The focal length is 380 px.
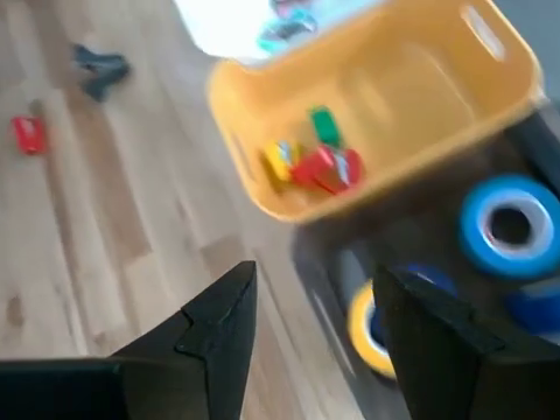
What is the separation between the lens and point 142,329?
0.34 metres

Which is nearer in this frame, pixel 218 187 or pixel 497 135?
pixel 497 135

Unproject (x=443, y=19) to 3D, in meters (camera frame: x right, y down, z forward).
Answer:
(0.130, -0.151, 0.294)

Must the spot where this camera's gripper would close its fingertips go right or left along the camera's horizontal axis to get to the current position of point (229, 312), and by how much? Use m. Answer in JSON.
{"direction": "left", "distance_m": 0.022}

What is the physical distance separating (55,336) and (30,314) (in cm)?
3.7

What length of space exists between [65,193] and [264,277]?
0.23 metres

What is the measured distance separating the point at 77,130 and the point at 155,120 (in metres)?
0.09

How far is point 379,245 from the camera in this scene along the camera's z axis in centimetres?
30.5

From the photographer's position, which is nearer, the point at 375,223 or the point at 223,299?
the point at 223,299

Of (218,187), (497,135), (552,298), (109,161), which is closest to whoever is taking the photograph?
(552,298)

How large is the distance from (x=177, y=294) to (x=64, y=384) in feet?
1.03

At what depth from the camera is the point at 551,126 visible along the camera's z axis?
0.24 meters

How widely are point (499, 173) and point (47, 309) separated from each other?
42.1 centimetres

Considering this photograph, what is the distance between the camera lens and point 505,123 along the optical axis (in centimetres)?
23.1

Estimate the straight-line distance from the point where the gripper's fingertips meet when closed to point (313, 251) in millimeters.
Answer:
209

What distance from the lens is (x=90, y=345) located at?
0.34 meters

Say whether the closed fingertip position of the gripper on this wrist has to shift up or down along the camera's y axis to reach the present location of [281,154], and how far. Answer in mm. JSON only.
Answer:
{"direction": "up", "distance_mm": 66}

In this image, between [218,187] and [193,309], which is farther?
[218,187]

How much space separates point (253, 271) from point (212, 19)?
362mm

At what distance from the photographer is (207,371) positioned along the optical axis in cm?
6.0

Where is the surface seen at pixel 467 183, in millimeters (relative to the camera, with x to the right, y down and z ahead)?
(150, -21, 300)

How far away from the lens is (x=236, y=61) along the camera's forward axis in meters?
0.29

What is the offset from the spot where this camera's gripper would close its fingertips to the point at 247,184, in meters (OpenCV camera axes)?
(-0.033, -0.035, 0.148)

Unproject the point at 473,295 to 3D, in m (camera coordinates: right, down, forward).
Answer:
(0.145, 0.064, 0.280)

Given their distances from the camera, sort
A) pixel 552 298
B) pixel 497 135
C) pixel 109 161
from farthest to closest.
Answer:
pixel 109 161
pixel 497 135
pixel 552 298

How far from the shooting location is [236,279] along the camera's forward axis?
9.2cm

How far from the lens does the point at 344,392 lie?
0.938ft
